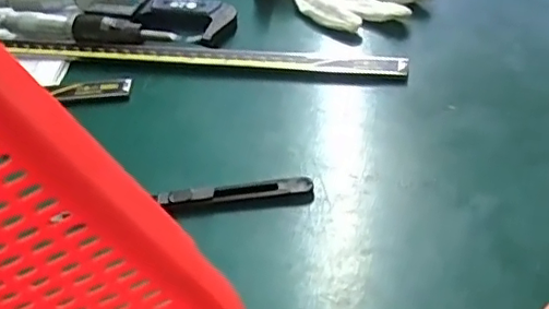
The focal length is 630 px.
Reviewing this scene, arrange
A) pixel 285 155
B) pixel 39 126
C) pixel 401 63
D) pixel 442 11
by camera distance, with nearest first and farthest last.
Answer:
pixel 39 126 → pixel 285 155 → pixel 401 63 → pixel 442 11

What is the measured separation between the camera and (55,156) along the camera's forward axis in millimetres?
208

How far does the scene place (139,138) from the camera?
0.41 meters

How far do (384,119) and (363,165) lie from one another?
39mm

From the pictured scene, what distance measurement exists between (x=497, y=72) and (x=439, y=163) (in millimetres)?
87

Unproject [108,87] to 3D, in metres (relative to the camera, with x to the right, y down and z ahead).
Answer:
(-0.110, -0.044, 0.426)

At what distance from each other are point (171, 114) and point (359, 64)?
126 millimetres

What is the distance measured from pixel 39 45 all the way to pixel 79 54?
3.5 cm

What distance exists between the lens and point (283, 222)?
33.5cm

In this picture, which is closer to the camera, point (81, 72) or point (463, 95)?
point (463, 95)

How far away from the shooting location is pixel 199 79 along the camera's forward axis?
16.70 inches

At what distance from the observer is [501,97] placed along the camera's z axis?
383 millimetres

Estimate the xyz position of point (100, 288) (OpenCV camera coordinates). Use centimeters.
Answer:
(-6.8, 5.3, 25.3)

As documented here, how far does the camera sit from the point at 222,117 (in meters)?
0.40

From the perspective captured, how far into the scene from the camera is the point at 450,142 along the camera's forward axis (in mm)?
365

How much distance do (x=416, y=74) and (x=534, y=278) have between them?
0.16 m

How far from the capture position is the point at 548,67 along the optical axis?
397 millimetres

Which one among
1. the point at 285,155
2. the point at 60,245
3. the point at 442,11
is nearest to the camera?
the point at 60,245

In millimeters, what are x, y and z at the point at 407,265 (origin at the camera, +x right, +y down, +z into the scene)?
(65, 55, 309)

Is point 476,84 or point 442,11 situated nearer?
point 476,84

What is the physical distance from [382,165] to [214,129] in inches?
4.27

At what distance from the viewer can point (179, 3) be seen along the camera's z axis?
468 millimetres

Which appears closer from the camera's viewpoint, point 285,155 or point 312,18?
point 285,155
